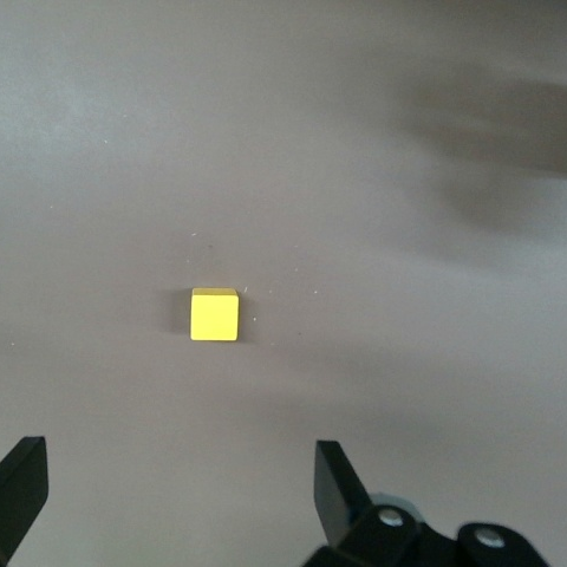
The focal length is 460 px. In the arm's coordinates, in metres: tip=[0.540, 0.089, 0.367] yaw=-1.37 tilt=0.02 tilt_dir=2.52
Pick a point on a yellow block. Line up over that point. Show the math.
Yellow block: at (214, 304)
Going straight down, the gripper lands at: (205, 303)
Gap right in the image ≈ 0.009 m
Gap up in the image ≈ -0.001 m
Image right, in the arm's axes = (cos(yaw), sin(yaw)) = (cos(-1.37), sin(-1.37)) = (0.199, -0.980)
Image up, in the arm's axes = (-sin(yaw), cos(yaw)) = (0.980, 0.199)
Move = gap right × image right + gap up × image up = 0.009 × (0.199, -0.980) + (-0.001) × (0.980, 0.199) = (0.001, -0.009) m
New position = tip + move = (0.540, 0.089) + (0.001, -0.009) = (0.541, 0.080) m
Distance to move = √(0.001² + (-0.009)²) = 0.009 m
Lined up before moving (within 0.02 m)? 0.009 < 0.02, so yes
